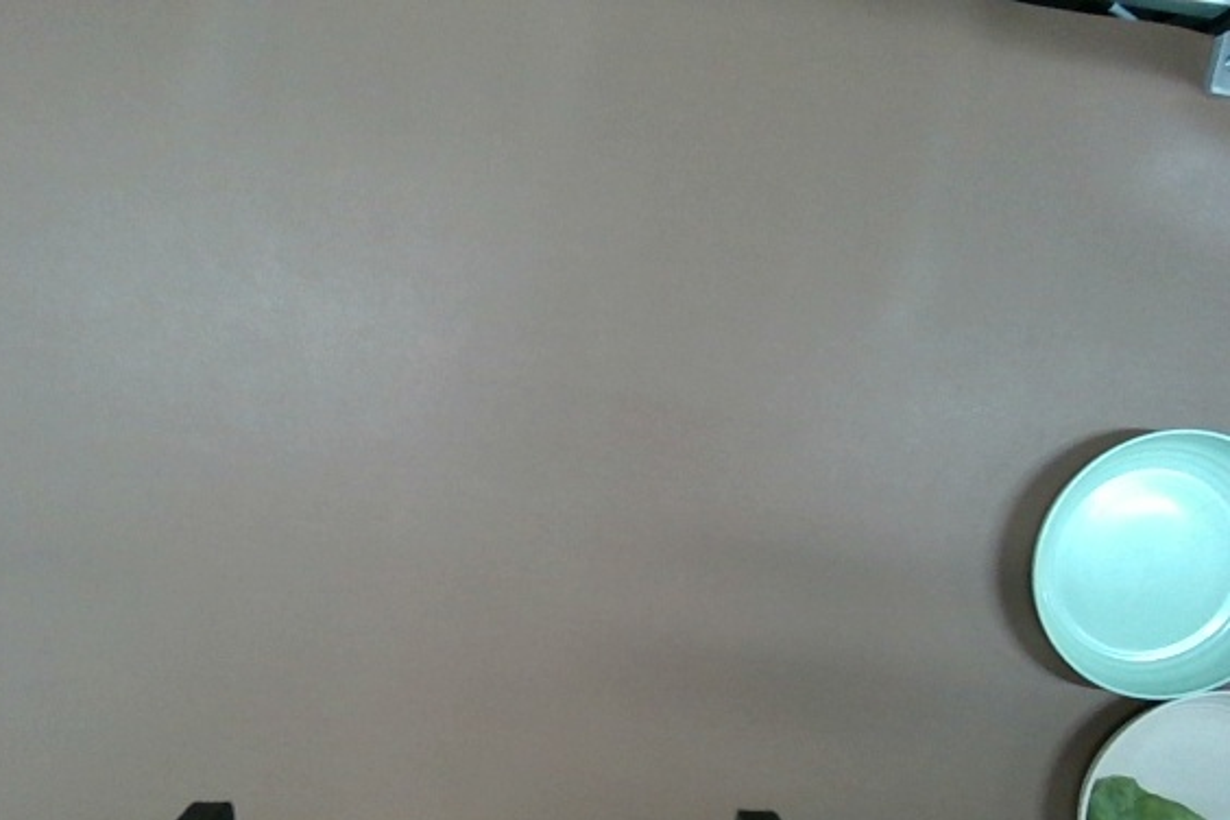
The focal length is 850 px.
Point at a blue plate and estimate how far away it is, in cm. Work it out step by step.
Pixel: (1130, 568)
Opposite edges: (1131, 441), (1131, 694)
Span in the image = 694 - 441 = 253 px
Actual span ≈ 18.7 cm
Depth = focal length · actual span / span in the image = 850 · 18.7 / 253 = 62.8 cm
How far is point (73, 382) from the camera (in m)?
0.61
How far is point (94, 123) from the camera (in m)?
0.59
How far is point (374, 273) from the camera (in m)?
0.60
